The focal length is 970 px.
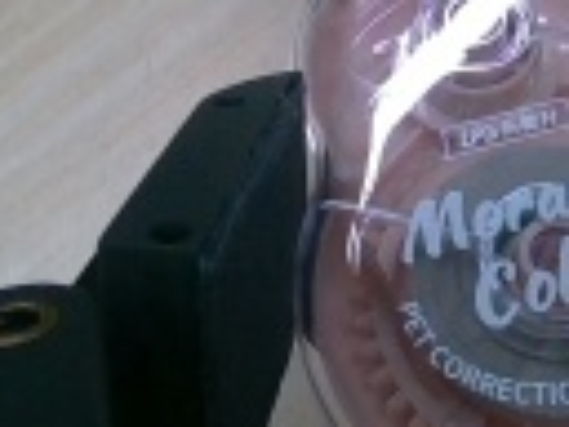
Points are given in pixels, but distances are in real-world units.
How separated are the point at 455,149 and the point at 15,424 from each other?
0.041m

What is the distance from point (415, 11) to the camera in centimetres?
9.3

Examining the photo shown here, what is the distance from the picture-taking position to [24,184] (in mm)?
145

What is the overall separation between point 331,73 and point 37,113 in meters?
0.067

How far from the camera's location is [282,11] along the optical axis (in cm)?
15.1

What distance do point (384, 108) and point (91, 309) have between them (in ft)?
0.108

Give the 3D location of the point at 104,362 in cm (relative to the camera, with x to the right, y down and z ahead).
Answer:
(-1.1, 0.9, 6.7)

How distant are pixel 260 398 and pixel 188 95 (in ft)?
0.241

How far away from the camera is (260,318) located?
8.1 centimetres

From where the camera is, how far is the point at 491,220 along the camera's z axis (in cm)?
8.0

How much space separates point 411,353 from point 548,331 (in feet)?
0.038

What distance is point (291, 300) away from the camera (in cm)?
8.8

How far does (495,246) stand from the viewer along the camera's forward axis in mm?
80

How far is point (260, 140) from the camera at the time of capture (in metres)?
0.085

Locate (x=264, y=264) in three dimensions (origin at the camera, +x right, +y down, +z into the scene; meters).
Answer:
(-0.001, 0.004, 0.081)

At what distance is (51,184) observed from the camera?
14.4cm

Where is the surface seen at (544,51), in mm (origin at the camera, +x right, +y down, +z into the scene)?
(24, -15, 87)
